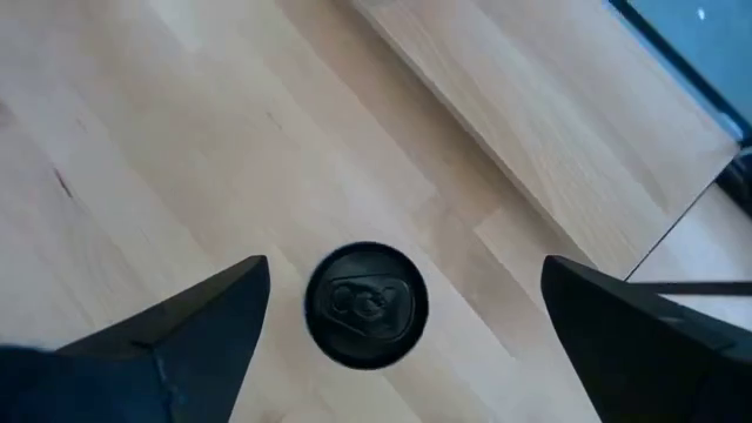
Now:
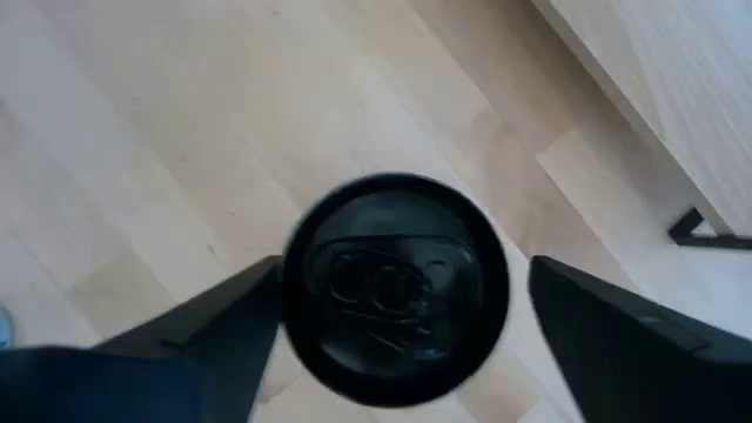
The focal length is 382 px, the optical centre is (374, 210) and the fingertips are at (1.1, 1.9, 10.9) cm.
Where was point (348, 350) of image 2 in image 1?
[342, 343]
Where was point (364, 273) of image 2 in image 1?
[350, 296]
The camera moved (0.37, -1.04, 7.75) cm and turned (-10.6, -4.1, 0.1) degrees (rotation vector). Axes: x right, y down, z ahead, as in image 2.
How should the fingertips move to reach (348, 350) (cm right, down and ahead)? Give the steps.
Match in image 1: (342, 343)
Lens distortion: small
Without the rotation = (342, 343) rotated by (10.6, 4.1, -0.1) degrees = (370, 267)
Disparity in y = 267 - 350 = -83 px
Pixels from centre = 267 - 210 = 57 px
Depth = (focal length * move down - pixels from centre * move ahead) / disparity = (382 * (-1.04) - 57 * 7.75) / (-83) = (-397.28 - 441.75) / (-83) = -839.03 / (-83) = 10.1 cm
Right of the camera = (x - centre x) * depth / focal length = (348 - 374) * 10.1 / 382 = -0.7 cm
Down from the camera = (y - centre y) * depth / focal length = (350 - 210) * 10.1 / 382 = 3.7 cm
From the fingertips = (right, down, depth) - fingertips = (-0.7, 3.7, 10.1) - (1.1, 1.9, 10.9) = (-1.8, 1.8, -0.8) cm
Between the fingers? maybe
